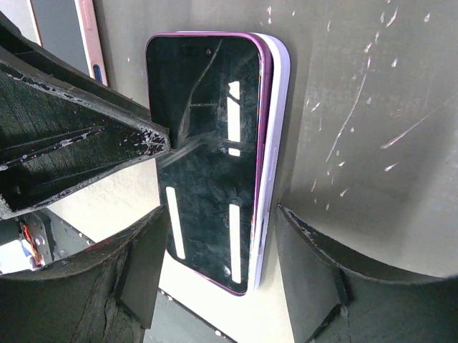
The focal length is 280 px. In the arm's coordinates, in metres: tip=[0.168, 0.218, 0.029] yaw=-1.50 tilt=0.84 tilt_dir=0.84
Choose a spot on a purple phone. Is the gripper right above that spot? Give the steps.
Purple phone: pixel (210, 78)
Going straight down, the gripper lands at: (226, 209)
Offset right in the picture ≈ -0.004 m
Offset up in the picture ≈ 0.067 m
Picture right, in the arm's axes = (cos(yaw), sin(yaw)) = (cos(-1.50), sin(-1.50)) = (0.071, -0.997)
Picture up, in the arm's axes = (-sin(yaw), cos(yaw)) = (0.997, 0.071)
Move = offset right × picture right + offset up × picture up = -0.004 × (0.071, -0.997) + 0.067 × (0.997, 0.071) = (0.067, 0.009) m
New position = tip + move = (0.168, 0.218) + (0.067, 0.009) = (0.235, 0.227) m
Distance to move = √(0.067² + 0.009²) = 0.068 m
Lined up (within 0.02 m)? 0.068 ≥ 0.02, so no
